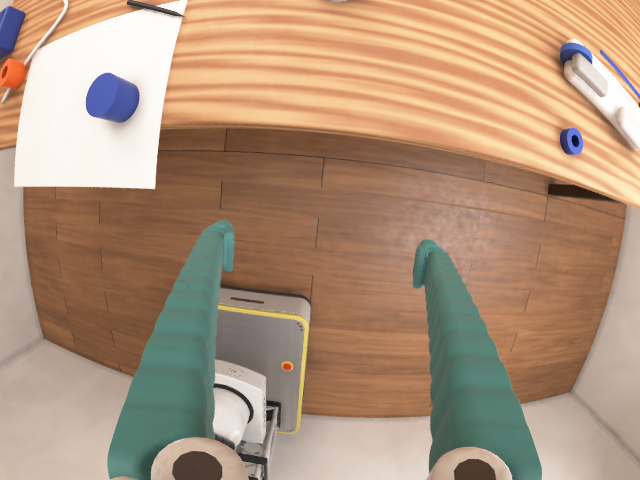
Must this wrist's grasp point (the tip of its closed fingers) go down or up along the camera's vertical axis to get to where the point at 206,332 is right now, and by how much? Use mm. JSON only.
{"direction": "down", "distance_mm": 22}

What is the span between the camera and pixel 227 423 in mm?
707

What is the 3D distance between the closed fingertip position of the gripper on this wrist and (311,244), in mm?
959

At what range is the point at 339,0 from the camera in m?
0.41

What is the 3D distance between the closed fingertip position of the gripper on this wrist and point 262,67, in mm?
370

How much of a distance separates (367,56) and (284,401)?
124.1 centimetres

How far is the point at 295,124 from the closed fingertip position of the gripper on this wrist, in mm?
273

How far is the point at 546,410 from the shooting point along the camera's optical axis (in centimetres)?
131.1

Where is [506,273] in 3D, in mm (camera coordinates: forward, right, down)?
(1267, 961, 173)

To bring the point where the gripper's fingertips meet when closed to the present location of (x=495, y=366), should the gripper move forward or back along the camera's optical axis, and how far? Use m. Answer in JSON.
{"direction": "back", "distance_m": 0.221}

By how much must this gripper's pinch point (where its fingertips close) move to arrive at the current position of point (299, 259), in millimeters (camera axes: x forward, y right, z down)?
(971, -96, 74)

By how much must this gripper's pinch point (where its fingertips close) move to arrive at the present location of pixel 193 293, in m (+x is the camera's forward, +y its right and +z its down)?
(-0.179, -0.064, 0.013)

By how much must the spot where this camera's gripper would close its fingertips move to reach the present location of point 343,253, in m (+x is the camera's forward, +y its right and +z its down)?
(0.962, 0.098, 0.047)

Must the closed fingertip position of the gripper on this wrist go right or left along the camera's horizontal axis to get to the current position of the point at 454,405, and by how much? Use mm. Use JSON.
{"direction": "right", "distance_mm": 34}

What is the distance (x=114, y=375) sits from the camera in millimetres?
1395

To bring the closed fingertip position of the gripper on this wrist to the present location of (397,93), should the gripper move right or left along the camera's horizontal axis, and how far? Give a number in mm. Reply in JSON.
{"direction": "right", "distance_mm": 132}

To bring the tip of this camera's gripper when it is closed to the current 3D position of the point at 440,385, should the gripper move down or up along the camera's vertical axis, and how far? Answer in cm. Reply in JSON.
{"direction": "down", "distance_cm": 4.5}

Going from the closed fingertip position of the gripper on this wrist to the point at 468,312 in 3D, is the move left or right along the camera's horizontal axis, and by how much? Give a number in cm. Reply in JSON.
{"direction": "right", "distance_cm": 7.0}

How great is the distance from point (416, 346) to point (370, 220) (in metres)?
0.69

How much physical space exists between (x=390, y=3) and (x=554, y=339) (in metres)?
1.98
